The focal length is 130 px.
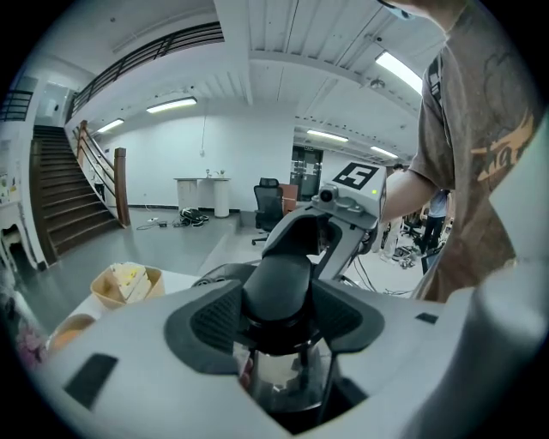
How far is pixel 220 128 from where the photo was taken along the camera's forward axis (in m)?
2.323

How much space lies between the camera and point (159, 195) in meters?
2.573

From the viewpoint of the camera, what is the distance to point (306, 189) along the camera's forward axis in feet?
18.109

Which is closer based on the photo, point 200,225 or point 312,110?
point 200,225

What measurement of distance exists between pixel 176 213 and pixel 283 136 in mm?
2860

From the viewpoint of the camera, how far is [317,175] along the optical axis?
536.5 centimetres

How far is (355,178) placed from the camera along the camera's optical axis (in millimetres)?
168

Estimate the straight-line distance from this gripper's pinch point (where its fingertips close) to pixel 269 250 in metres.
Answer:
0.051

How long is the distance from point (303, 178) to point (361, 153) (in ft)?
8.990

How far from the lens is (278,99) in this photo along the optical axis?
222.9cm

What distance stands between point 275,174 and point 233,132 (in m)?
1.303

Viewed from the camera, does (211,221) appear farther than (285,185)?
No

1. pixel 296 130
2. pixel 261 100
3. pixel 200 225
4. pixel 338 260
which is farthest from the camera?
pixel 296 130

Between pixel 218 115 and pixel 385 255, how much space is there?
4.360 m

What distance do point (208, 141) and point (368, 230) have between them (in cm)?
320.4

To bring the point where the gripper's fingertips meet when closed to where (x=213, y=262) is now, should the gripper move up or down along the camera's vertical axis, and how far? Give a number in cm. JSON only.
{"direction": "down", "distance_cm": 41.9}

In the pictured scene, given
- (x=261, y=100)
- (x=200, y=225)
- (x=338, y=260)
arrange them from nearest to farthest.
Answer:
1. (x=338, y=260)
2. (x=200, y=225)
3. (x=261, y=100)

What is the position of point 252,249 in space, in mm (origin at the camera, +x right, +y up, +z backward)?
(-342, -487, -1935)

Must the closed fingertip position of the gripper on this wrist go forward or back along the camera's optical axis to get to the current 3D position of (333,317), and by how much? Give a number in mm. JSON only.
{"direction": "back", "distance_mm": 43}

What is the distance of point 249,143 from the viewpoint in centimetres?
249.9

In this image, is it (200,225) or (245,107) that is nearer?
(200,225)

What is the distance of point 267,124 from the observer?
2.414 meters

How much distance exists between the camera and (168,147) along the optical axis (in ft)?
7.473

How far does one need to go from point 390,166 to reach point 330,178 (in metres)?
7.096

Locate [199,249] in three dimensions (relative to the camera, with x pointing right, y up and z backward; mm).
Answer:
(-805, -329, -1244)

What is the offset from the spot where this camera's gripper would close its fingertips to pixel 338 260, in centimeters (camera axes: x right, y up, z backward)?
(5.7, 1.1, -1.0)

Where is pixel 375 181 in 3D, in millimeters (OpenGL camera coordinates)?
(138, 51, -148)
